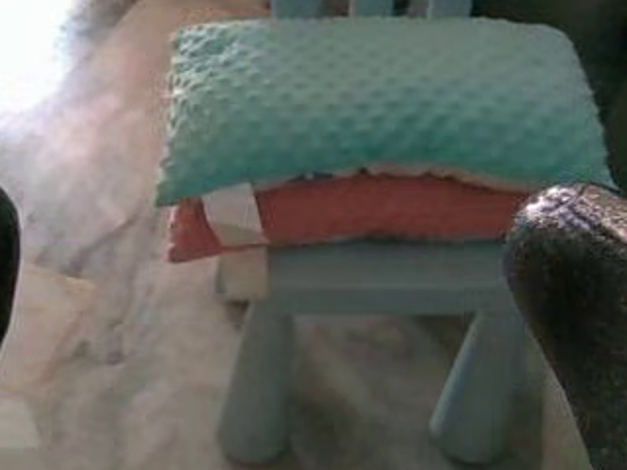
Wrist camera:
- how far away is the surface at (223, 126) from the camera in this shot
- 72.9 cm
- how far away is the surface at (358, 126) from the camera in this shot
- 72.9 cm
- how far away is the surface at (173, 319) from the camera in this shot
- 110.8 cm
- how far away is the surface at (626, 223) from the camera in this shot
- 8.8 cm
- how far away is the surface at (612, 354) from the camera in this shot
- 8.7 cm
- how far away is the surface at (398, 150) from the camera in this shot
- 73.6 cm
